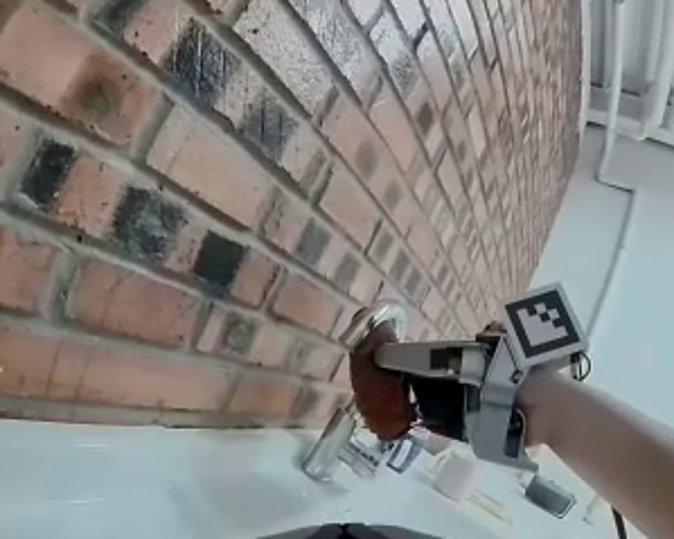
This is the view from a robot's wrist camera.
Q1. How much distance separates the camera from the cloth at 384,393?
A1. About 31.4 centimetres.

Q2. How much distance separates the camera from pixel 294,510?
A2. About 32.8 centimetres.

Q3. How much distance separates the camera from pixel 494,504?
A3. About 68.5 centimetres.

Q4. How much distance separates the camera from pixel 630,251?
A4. About 152.3 centimetres.

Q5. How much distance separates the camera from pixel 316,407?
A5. About 48.8 centimetres.

